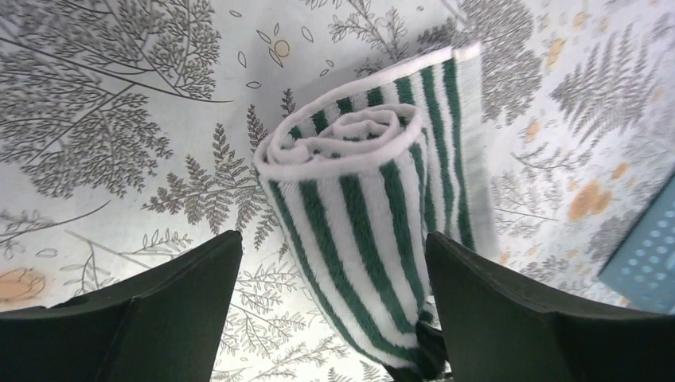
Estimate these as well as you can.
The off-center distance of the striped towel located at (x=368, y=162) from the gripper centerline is 0.6 inches to the right.
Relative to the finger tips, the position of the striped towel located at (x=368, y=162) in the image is higher.
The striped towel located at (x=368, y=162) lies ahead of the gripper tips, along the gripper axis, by 0.5 inches.
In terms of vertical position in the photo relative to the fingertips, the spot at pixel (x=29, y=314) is further down.
